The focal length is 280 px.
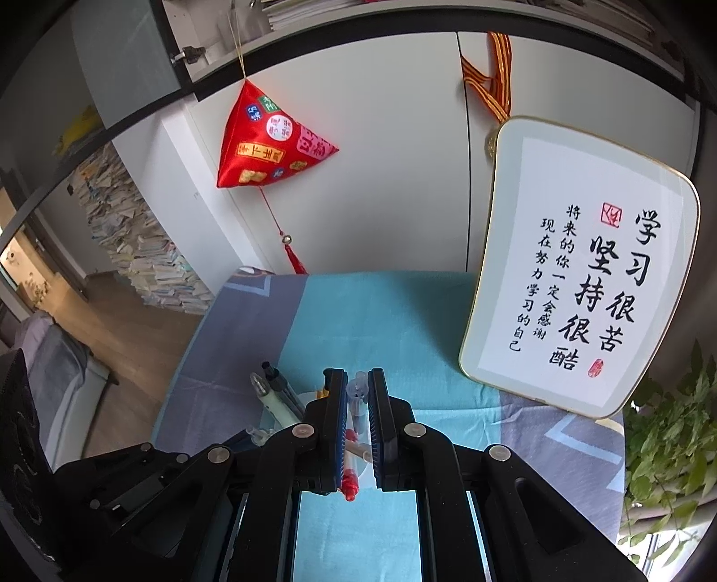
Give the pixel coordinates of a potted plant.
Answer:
(672, 448)

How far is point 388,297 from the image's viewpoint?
352mm

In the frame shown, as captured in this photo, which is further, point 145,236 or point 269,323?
point 145,236

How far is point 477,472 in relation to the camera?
0.065m

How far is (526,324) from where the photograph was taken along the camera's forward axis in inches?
8.01

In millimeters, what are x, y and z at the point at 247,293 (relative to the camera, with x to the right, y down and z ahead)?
(-176, -21, 420)

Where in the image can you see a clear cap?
[356,394]

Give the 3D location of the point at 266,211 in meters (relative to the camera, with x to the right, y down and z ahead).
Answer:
(-0.210, -0.221, 0.595)

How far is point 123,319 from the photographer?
1415mm

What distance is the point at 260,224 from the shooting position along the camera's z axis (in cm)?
63.4

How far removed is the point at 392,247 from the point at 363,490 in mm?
493

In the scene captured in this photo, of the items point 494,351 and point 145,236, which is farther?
point 145,236

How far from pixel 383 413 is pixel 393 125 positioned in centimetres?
44.6

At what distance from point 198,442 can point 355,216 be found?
0.493 meters

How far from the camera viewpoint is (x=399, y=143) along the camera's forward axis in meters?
0.405

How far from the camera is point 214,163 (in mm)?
499

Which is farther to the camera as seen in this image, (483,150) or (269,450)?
(483,150)

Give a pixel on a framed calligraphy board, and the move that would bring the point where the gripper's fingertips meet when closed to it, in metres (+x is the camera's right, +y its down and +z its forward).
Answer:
(578, 269), offset (0.169, -0.065, 0.031)

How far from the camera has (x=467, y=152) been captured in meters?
0.387

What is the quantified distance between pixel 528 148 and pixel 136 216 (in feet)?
3.755
